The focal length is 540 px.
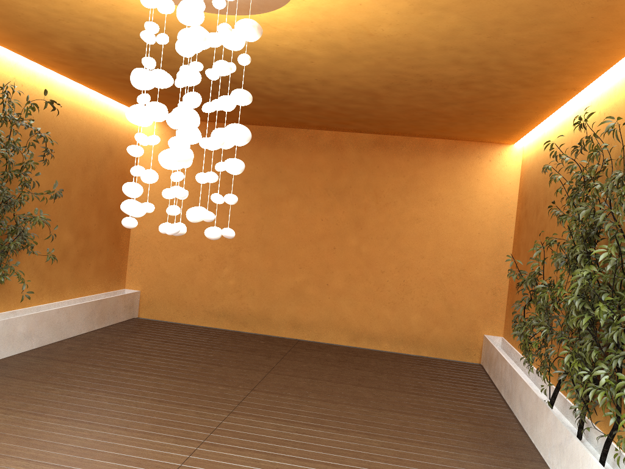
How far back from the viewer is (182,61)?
4.98m

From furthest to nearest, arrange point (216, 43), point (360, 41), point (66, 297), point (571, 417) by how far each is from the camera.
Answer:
1. point (66, 297)
2. point (571, 417)
3. point (360, 41)
4. point (216, 43)

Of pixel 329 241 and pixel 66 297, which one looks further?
pixel 329 241

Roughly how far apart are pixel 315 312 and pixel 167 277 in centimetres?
228

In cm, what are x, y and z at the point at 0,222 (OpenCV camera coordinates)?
(-296, -11, 513)

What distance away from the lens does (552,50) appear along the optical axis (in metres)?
3.75

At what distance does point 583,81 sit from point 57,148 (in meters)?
5.46

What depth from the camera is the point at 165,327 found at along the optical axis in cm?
755

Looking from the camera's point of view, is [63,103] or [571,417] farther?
[63,103]

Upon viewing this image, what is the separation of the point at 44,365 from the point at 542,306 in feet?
14.8

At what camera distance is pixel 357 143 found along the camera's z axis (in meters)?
7.63

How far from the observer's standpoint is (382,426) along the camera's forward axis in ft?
14.9

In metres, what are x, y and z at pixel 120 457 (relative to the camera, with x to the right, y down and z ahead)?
(-1.24, 1.43, 3.49)

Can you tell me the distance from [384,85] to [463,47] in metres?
1.25

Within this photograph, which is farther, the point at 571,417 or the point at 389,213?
the point at 389,213

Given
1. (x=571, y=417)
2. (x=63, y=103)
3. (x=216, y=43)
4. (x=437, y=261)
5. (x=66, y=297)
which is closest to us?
(x=216, y=43)

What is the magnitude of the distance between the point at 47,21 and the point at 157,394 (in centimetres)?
319

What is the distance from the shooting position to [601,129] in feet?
14.4

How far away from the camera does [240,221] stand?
789 cm

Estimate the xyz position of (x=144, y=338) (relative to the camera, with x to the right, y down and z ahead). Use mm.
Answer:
(-2098, 1303, 6779)

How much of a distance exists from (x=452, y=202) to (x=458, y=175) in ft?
1.23

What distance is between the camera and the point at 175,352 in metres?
6.25

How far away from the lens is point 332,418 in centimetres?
460
